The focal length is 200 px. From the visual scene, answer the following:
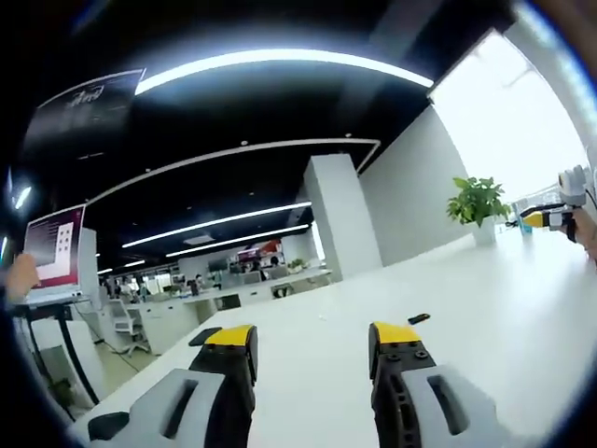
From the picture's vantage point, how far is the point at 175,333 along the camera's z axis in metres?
1.894

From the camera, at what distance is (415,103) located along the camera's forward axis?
1.968 metres

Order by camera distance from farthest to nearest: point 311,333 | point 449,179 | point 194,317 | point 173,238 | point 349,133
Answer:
point 173,238 > point 349,133 > point 194,317 > point 449,179 > point 311,333

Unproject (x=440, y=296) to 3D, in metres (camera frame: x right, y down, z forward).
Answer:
(0.304, 0.140, 0.360)

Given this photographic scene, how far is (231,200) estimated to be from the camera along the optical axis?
12.683ft

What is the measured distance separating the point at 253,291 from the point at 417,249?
244.2cm

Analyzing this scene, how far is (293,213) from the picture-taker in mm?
4696

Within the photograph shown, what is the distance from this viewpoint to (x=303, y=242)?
182.42 inches

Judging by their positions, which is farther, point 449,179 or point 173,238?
point 173,238

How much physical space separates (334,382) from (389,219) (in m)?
3.415

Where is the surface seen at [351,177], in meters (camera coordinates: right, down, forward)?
(0.704, -0.915, 3.028)

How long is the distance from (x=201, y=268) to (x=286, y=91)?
14.152 feet

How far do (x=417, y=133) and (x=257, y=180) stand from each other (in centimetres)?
279.3

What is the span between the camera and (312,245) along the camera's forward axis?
463.8 centimetres

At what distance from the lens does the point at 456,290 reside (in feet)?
1.133

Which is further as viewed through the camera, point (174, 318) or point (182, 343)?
point (174, 318)

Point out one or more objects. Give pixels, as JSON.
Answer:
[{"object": "laptop", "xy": [53, 252]}, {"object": "broad white table", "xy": [485, 299]}, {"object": "potted plant", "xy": [478, 207]}]

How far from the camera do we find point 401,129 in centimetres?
242.4
